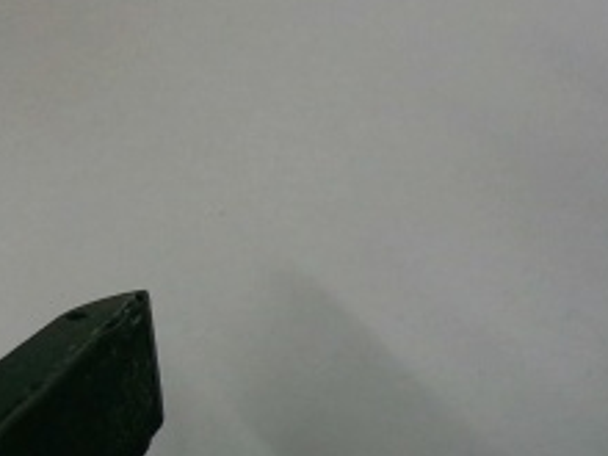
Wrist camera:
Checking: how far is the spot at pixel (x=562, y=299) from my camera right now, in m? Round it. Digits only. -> 0.11
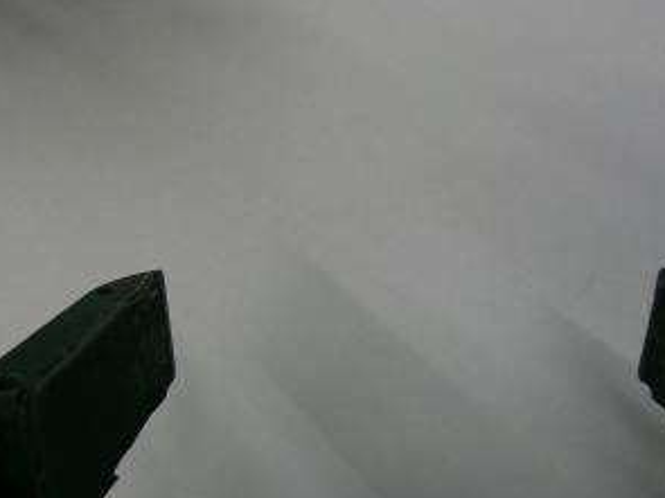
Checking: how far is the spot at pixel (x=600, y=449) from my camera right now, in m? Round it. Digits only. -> 0.10
